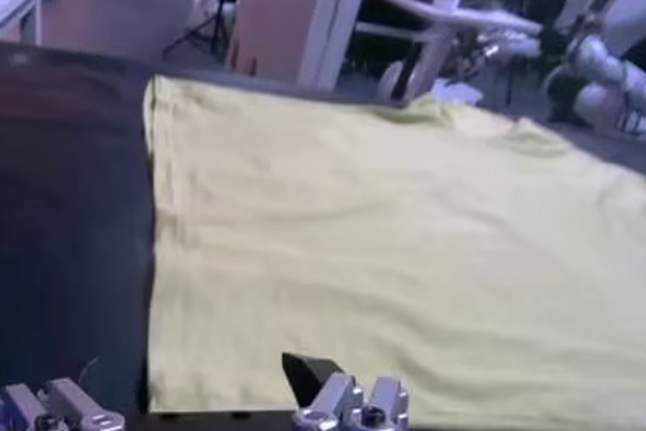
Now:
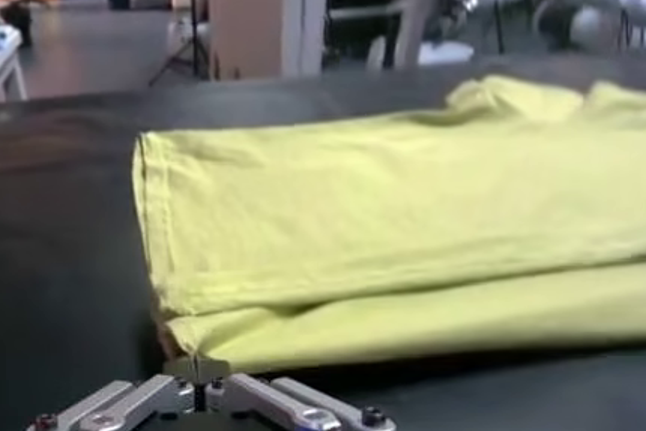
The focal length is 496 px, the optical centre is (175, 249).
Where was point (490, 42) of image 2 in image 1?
[499, 93]
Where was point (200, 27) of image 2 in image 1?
[227, 6]
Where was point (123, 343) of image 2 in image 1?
[106, 316]
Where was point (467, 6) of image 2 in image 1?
[487, 53]
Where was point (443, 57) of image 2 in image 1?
[452, 96]
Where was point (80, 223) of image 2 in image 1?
[82, 187]
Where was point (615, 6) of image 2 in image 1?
[621, 88]
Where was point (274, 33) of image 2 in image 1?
[300, 35]
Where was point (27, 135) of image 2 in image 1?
[42, 85]
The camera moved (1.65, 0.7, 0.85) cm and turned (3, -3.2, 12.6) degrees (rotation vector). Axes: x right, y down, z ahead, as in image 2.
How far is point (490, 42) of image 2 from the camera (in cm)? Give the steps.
In image 1: (499, 93)
Lens distortion: small
Corrected for the turn = (499, 93) rotated by (-3, 3.2, -12.6) degrees = (493, 45)
Parallax in x = 493 - 490 = 3 px, too small to triangulate
Estimated depth ≈ 344.5 cm
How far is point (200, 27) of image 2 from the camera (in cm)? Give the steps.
In image 1: (227, 6)
Lens distortion: small
Corrected for the turn = (227, 6) rotated by (-3, 3.2, -12.6) degrees = (203, 28)
Parallax in x = 203 - 200 = 3 px, too small to triangulate
Estimated depth ≈ 376.2 cm
